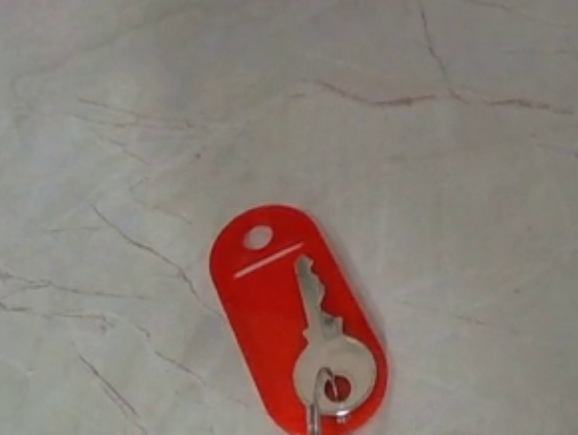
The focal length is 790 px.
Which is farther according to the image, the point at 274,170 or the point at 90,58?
the point at 90,58

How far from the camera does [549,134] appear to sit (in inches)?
5.86

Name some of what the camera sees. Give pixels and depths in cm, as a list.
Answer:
- red key (293, 322): 14.0 cm

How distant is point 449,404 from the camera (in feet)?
0.414

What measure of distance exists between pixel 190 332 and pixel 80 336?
22mm

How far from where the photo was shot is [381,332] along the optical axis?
0.446 feet

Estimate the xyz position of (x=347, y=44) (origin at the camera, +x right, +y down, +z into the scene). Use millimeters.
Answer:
(13, -38, 174)

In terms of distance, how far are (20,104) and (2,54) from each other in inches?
0.77

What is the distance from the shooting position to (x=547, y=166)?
14.5 cm

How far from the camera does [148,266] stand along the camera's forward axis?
0.512 feet

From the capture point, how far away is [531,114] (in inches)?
6.00

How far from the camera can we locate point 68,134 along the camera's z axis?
0.181 metres

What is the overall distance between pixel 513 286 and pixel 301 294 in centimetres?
3.8

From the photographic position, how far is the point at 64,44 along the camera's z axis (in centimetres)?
19.7

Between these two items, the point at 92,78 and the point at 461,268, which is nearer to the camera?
the point at 461,268

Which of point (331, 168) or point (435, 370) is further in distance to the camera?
point (331, 168)

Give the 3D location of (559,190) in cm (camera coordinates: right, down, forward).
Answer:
(5.0, -0.5, 14.2)

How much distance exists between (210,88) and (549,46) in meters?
0.074
